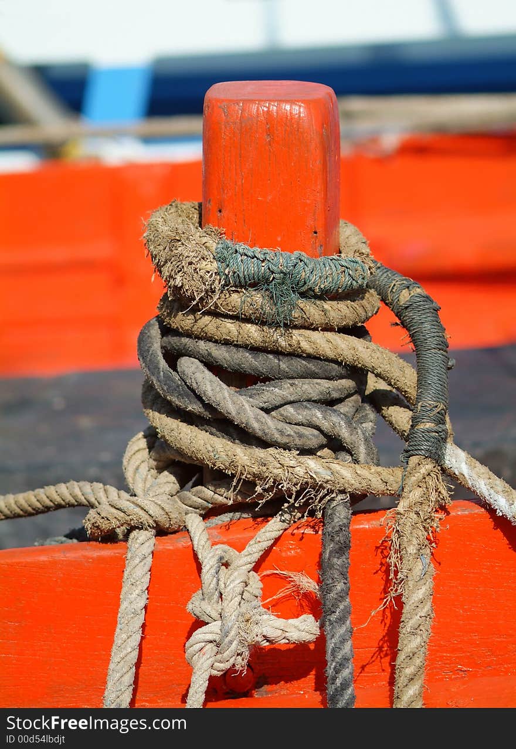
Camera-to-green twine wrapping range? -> around 92.1cm
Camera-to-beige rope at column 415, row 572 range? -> around 92.2cm
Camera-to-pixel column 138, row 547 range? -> around 96.3cm
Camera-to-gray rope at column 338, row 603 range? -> around 91.9cm
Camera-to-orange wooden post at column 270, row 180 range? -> around 94.7cm
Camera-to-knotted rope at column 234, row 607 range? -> around 91.6cm
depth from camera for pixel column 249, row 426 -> around 93.9cm
